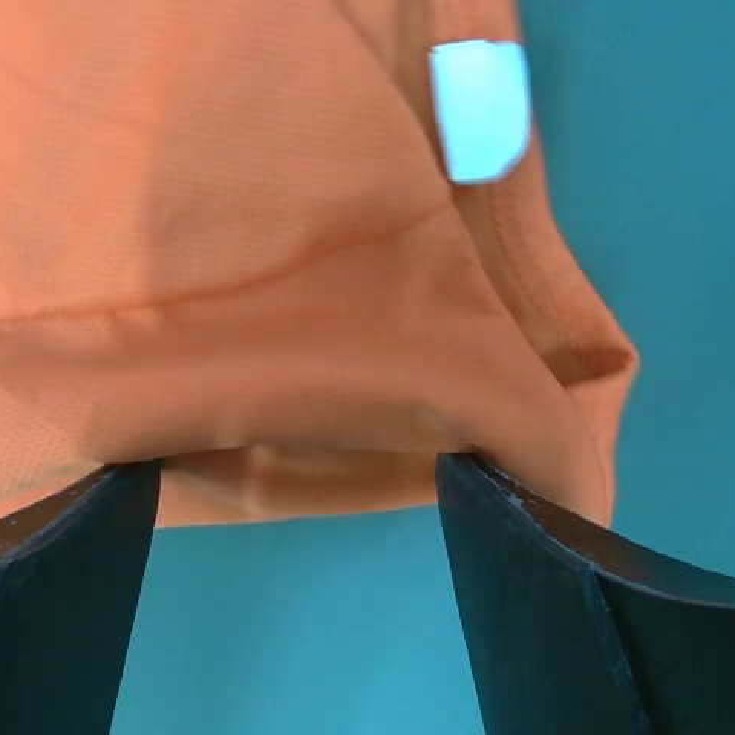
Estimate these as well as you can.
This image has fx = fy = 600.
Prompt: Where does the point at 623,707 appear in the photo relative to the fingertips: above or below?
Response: below

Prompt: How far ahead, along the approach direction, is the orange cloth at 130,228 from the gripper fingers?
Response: 2.4 centimeters

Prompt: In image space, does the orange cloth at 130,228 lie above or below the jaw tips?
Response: above

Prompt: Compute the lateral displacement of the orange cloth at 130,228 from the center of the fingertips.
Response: 3.5 centimeters left

